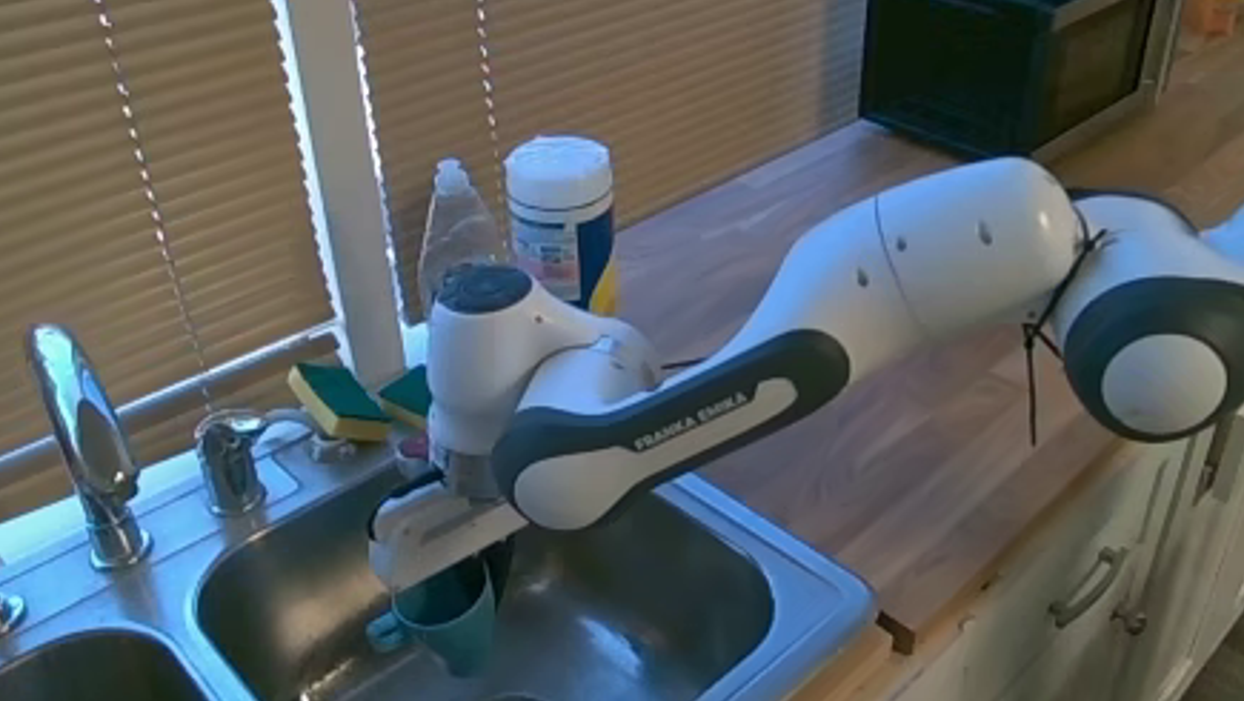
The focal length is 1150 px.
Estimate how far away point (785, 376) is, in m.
0.731
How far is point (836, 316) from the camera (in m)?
0.734
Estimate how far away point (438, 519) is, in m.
0.912
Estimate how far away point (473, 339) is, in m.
0.827
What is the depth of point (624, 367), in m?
0.839
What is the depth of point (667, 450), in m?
0.759
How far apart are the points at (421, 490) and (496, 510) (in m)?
0.077
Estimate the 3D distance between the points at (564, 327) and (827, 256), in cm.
21.0
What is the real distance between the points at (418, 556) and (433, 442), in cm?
9.6
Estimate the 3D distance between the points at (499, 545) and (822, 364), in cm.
39.8
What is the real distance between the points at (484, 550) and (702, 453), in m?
0.309
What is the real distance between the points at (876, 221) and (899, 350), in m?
0.087
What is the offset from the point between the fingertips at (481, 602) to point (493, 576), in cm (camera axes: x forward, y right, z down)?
-2.6, 1.4, -3.0
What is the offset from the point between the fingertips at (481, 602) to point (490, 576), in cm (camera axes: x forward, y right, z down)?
-2.9, 1.2, -3.1
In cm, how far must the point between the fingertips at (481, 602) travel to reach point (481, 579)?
4.7
